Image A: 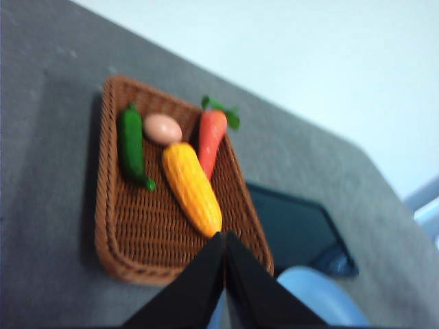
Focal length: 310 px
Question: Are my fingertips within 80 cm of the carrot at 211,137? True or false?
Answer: True.

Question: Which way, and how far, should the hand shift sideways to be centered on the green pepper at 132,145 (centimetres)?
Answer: Left 11.6 cm.

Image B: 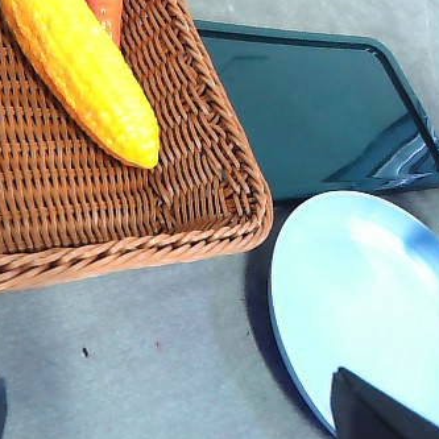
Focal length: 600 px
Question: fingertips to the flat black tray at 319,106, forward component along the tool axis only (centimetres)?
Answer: 40.9 cm.

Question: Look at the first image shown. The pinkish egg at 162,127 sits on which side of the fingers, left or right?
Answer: Left.

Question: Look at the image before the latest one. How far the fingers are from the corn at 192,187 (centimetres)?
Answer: 25.9 cm.

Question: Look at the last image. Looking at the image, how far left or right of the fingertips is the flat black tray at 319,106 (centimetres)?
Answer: Right 12.4 cm.

